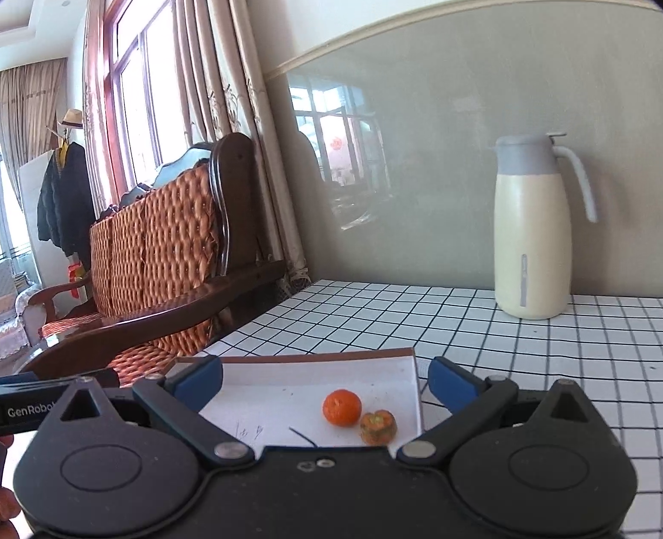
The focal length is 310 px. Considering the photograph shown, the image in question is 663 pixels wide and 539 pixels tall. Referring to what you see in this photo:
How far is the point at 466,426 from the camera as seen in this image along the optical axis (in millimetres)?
62

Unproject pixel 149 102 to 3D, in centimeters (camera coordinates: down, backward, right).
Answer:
(-84.7, -125.2, -90.5)

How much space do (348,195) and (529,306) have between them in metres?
0.453

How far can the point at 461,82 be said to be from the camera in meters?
0.479

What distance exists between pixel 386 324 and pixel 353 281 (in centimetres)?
27.5

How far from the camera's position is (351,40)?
0.566 m

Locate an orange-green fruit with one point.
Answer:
(378,427)

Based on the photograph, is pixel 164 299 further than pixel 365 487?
Yes

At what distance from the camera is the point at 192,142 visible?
844mm

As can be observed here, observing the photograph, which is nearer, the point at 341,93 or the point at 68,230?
the point at 341,93

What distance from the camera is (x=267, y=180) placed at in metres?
0.762

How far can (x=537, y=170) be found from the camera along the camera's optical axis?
35.5 cm

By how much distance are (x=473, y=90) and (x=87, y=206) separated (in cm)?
228.1

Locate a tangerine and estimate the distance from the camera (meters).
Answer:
[341, 407], 0.292 meters

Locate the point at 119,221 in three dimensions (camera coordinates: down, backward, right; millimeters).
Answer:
(-223, -1176, -932)

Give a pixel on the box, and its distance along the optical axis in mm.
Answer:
[334, 365], 362 mm

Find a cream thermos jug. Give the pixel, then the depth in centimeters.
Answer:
[533, 232], 37.7 centimeters

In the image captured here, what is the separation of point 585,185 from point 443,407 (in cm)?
35.0

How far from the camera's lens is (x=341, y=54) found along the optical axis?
0.593m

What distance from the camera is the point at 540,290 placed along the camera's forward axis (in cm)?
38.9

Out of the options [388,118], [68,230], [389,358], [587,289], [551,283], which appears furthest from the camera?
[68,230]
